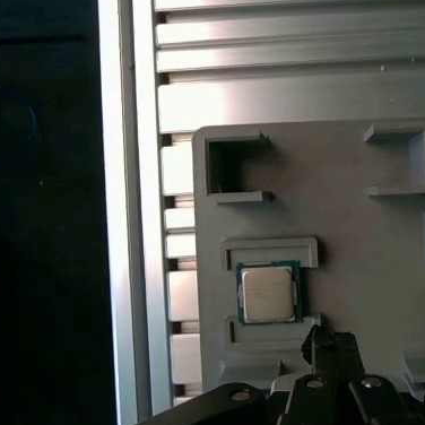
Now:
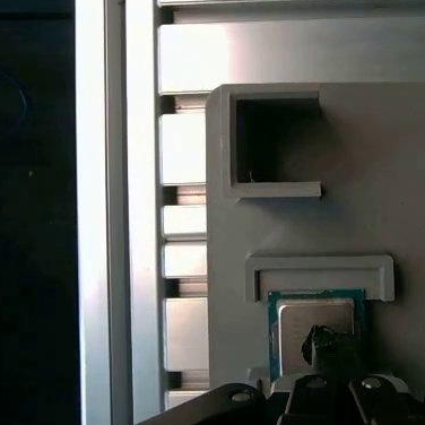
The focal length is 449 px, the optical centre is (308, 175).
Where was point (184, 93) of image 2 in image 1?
[178, 131]
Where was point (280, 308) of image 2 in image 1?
[244, 273]
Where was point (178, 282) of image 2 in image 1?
[176, 260]
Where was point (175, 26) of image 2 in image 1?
[170, 85]
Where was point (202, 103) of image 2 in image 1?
[190, 137]
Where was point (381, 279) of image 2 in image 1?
[309, 253]
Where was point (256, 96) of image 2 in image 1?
[221, 139]
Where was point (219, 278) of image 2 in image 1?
[204, 257]
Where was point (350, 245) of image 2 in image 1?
[291, 232]
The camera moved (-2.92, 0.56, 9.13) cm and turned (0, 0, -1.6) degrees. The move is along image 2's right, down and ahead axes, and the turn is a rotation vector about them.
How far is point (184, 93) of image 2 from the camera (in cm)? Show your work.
In image 1: (178, 131)
Lens distortion: small
With the camera's turn undone = (178, 131) rotated by (0, 0, 1.6) degrees = (179, 127)
Parallax in y = 127 − 93 = 34 px
Pixels from centre = 127 − 175 = -48 px
Depth = (focal length × move down − pixels from centre × move ahead) / parallax = (449 × 0.56 − (-48) × 9.13) / 34 = (251.44 − (-438.24)) / 34 = 689.68 / 34 = 20.3 cm
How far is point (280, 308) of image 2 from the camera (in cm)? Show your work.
In image 1: (244, 273)
Lens distortion: small
With the camera's turn undone = (244, 273) rotated by (0, 0, 1.6) degrees = (241, 271)
Parallax in x = 241 − 280 = -39 px
Pixels from centre = 241 − 308 = -67 px
Depth = (focal length × move right − pixels from centre × move ahead) / parallax = (449 × (-2.92) − (-67) × 9.13) / (-39) = (-1311.08 − (-611.71)) / (-39) = -699.37 / (-39) = 17.9 cm
